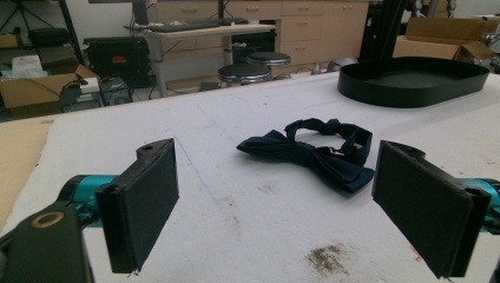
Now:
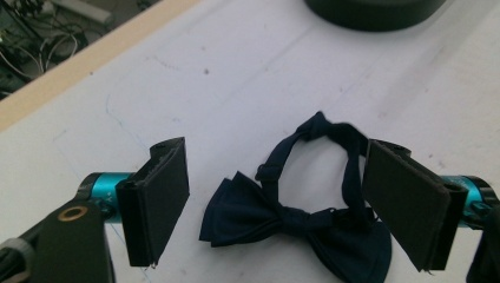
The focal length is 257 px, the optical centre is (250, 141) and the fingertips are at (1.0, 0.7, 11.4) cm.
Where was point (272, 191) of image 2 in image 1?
[291, 133]
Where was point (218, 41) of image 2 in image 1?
[277, 96]
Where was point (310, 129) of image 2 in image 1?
[325, 125]
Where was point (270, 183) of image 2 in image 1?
[291, 129]
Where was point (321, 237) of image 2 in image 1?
[321, 155]
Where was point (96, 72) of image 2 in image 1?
[197, 94]
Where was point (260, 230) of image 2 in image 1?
[277, 146]
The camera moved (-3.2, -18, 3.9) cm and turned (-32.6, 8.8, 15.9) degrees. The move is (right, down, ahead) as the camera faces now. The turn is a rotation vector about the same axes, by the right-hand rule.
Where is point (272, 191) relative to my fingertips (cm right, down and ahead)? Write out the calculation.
Match in image 1: (291, 133)
Lens distortion: small
Without the rotation = (291, 133) rotated by (32.6, -8.8, -15.9) degrees = (227, -40)
Parallax in y = -40 - 191 = -231 px
Pixels from centre = -40 - 141 = -181 px
Depth = (focal length · move down - pixels from centre · move ahead) / parallax = (257 · (-18) - (-181) · 3.9) / (-231) = (-4626 - (-705.9)) / (-231) = -3920.1 / (-231) = 17.0 cm
Right of the camera = (x - centre x) · depth / focal length = (272 - 250) · 17.0 / 257 = 1.5 cm
Down from the camera = (y - centre y) · depth / focal length = (191 - 141) · 17.0 / 257 = 3.3 cm
From the fingertips = (right, down, depth) - fingertips = (1.5, 3.3, 17.0) - (1.0, 0.7, 11.4) = (0.5, 2.6, 5.6) cm
Between the fingers? no
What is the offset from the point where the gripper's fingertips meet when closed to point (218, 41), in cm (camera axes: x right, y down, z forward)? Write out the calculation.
Match in image 1: (277, 96)
Lens distortion: small
Without the rotation = (277, 96) rotated by (32.6, -8.8, -15.9) degrees = (196, -95)
Parallax in y = -95 - 41 = -136 px
Pixels from centre = -95 - 141 = -236 px
Depth = (focal length · move down - pixels from centre · move ahead) / parallax = (257 · (-18) - (-236) · 3.9) / (-136) = (-4626 - (-920.4)) / (-136) = -3705.6 / (-136) = 27.2 cm
Right of the camera = (x - centre x) · depth / focal length = (218 - 250) · 27.2 / 257 = -3.4 cm
Down from the camera = (y - centre y) · depth / focal length = (41 - 141) · 27.2 / 257 = -10.6 cm
From the fingertips = (right, down, depth) - fingertips = (-3.4, -10.6, 27.2) - (1.0, 0.7, 11.4) = (-4.4, -11.3, 15.8) cm
Between the fingers? no
